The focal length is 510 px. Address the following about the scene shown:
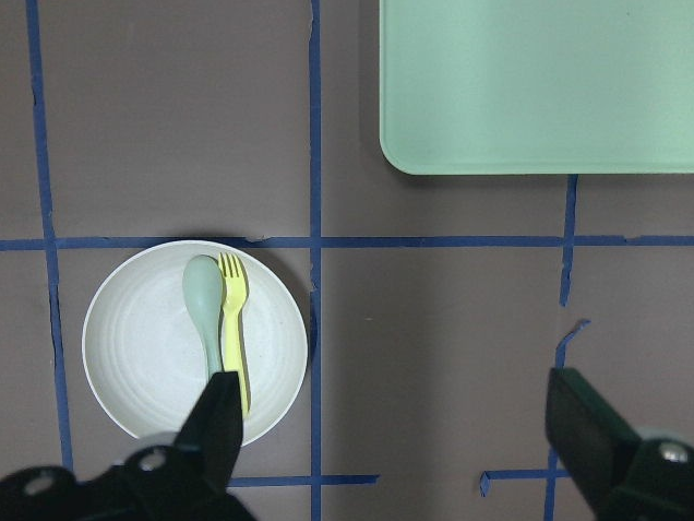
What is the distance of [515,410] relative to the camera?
1.660ft

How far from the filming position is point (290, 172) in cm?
46.6

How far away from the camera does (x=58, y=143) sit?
1.493 ft

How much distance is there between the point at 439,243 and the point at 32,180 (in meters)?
0.372

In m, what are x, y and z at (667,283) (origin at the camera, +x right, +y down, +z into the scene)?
(0.312, 0.022, 0.491)

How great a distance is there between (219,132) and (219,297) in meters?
0.148

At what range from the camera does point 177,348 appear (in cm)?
48.9

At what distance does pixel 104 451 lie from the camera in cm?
50.3

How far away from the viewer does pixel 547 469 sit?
0.516 m

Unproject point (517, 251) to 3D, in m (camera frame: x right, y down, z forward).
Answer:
(0.162, -0.008, 0.482)

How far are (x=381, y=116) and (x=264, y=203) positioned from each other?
132 millimetres

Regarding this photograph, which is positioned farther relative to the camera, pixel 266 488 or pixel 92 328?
pixel 266 488

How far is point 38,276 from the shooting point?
47.4 cm

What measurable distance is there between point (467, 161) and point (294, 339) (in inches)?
9.14

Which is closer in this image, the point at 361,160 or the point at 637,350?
the point at 361,160

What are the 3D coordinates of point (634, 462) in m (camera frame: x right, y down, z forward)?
(0.057, 0.040, 0.099)

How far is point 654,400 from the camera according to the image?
0.509 m

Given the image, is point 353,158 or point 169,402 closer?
point 353,158

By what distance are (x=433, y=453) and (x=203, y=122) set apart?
0.386 meters

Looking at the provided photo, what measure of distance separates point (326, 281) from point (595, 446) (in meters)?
0.378

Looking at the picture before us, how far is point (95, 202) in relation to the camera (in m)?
0.465
